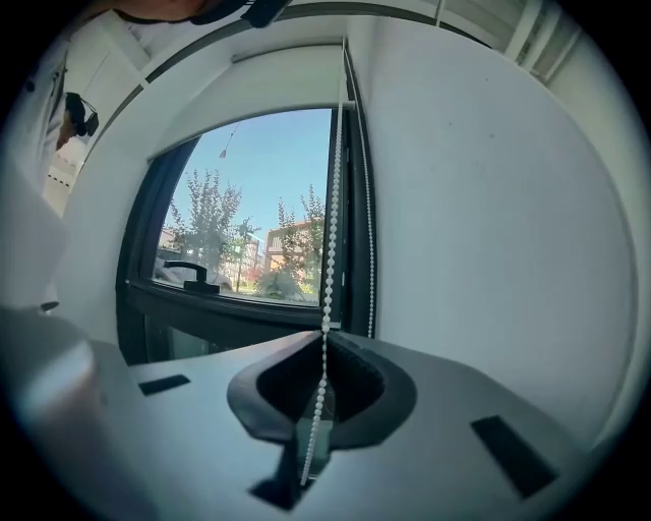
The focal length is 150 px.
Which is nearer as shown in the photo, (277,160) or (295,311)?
(295,311)

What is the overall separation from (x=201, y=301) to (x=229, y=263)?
4.21 inches

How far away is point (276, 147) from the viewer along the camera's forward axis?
354mm

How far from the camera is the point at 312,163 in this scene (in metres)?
0.342

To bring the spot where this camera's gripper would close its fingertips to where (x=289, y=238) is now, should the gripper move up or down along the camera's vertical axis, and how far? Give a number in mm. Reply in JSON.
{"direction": "up", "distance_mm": 97}

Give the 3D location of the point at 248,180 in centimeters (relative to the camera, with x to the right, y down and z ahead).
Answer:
(-20.0, -20.1, 34.5)

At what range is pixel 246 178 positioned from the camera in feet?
1.135

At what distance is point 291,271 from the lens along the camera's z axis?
1.036 ft

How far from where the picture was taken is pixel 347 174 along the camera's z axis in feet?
0.987

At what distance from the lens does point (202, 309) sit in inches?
10.50

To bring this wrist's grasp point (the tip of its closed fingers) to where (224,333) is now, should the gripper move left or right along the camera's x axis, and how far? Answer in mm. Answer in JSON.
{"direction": "left", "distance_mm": 202}

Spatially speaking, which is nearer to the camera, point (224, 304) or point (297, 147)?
point (224, 304)

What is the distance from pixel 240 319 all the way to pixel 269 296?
0.243ft

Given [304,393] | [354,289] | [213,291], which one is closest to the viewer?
[304,393]

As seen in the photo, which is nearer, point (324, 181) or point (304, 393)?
point (304, 393)

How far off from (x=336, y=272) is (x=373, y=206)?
0.128m

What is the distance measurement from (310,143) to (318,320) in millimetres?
421

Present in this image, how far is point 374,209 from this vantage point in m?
0.239

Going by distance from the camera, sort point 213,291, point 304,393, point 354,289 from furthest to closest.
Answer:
1. point 213,291
2. point 354,289
3. point 304,393

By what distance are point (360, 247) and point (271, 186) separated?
26.9cm

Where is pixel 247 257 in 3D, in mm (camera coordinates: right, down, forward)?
(-180, -2, 327)

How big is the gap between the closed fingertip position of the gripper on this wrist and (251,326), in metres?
0.220

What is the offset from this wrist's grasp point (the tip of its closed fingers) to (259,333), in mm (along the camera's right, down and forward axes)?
(-119, 87, 153)

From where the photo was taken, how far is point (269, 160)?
34.9 centimetres

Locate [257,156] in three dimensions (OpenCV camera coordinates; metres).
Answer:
(-0.188, -0.279, 0.352)

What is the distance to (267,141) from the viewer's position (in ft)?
1.173

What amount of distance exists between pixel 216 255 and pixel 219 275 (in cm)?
4.9
